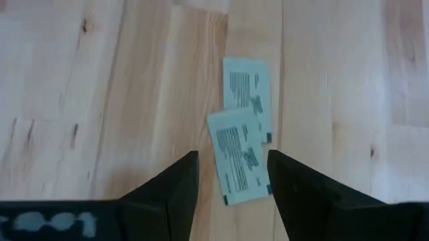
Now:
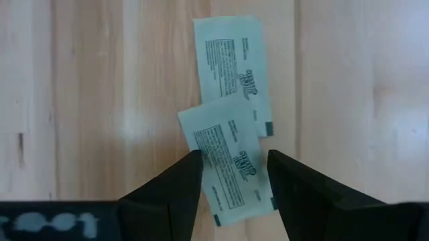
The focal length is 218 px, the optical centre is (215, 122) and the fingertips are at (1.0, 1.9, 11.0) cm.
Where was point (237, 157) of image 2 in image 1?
[246, 151]
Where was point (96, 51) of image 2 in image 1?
[144, 73]
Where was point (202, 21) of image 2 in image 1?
[229, 59]
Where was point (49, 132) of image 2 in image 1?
[98, 125]
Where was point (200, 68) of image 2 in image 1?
[225, 89]
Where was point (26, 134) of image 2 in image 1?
[80, 125]
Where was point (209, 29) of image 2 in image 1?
[234, 65]
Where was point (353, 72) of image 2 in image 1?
[322, 108]
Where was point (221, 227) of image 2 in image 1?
[228, 206]
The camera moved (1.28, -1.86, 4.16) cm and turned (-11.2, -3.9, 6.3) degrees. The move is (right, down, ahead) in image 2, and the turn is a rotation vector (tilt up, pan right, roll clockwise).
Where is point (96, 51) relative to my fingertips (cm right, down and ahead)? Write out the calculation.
In image 1: (144, 73)
Lens distortion: small
Corrected for the turn = (144, 73) rotated by (11.2, 3.9, -6.3) degrees = (149, 35)
Parallax in x = 149 - 96 = 53 px
Pixels from centre = 149 - 215 = -66 px
Depth = (focal length · move right - pixels from centre · move ahead) / parallax = (218 · 1.28 - (-66) · 4.16) / 53 = (279.04 - (-274.56)) / 53 = 553.6 / 53 = 10.4 cm
Right of the camera = (x - centre x) · depth / focal length = (96 - 215) · 10.4 / 218 = -5.7 cm
Down from the camera = (y - centre y) · depth / focal length = (51 - 122) · 10.4 / 218 = -3.4 cm
From the fingertips = (right, down, depth) - fingertips = (-5.7, -3.4, 10.4) - (1.0, 1.9, 11.0) = (-6.7, -5.3, -0.6) cm
Between the fingers? no
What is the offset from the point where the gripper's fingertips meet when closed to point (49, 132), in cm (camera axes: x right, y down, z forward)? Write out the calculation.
In image 1: (98, 125)
Lens distortion: small
Corrected for the turn = (98, 125) rotated by (11.2, 3.9, -6.3) degrees = (114, 94)
Parallax in x = 114 - 49 = 65 px
Pixels from centre = 114 - 215 = -101 px
Depth = (focal length · move right - pixels from centre · move ahead) / parallax = (218 · 1.28 - (-101) · 4.16) / 65 = (279.04 - (-420.16)) / 65 = 699.2 / 65 = 10.8 cm
Right of the camera = (x - centre x) · depth / focal length = (49 - 215) · 10.8 / 218 = -8.2 cm
Down from the camera = (y - centre y) · depth / focal length = (132 - 122) · 10.8 / 218 = 0.5 cm
From the fingertips = (right, down, depth) - fingertips = (-8.2, 0.5, 10.8) - (1.0, 1.9, 11.0) = (-9.2, -1.4, -0.2) cm
Between the fingers? no
